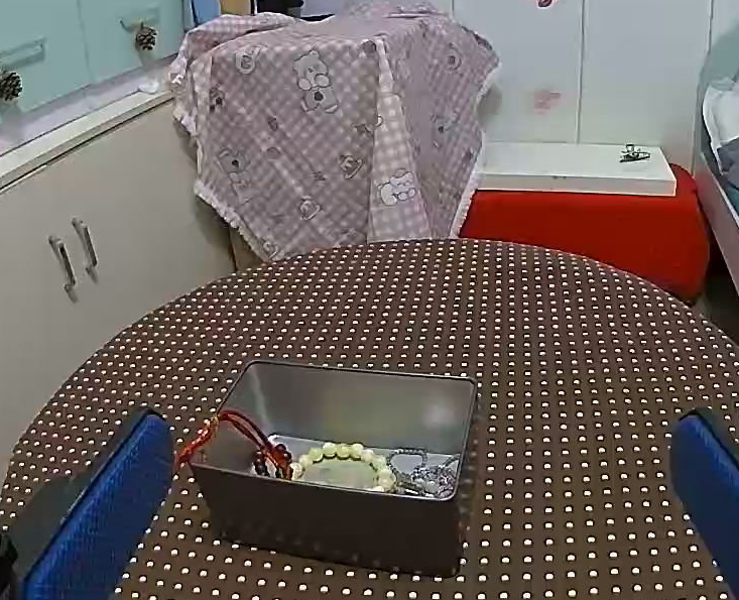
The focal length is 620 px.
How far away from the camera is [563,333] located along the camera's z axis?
1.594ft

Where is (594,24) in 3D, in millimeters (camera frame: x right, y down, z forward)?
(651, -798, 1605)

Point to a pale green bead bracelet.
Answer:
(342,463)

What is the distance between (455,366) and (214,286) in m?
0.265

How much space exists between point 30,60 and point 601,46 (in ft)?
4.951

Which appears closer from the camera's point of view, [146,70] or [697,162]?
[146,70]

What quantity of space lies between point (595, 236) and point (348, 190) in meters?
0.715

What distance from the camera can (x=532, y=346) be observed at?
0.477 m

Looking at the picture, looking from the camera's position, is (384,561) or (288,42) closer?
(384,561)

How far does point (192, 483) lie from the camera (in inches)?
15.22

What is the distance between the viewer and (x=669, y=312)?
48.8 cm

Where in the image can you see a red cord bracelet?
[260,439]

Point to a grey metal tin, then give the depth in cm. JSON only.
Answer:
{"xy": [337, 520], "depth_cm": 30.1}

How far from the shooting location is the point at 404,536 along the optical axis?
0.296 metres

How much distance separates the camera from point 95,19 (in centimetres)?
107.7

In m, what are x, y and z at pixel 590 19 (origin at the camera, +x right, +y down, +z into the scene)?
(0.638, -0.812, 1.602)

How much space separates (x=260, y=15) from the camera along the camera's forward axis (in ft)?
4.629

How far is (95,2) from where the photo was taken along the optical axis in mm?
1061

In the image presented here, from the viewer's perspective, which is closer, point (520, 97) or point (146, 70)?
point (146, 70)

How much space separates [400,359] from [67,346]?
769 millimetres
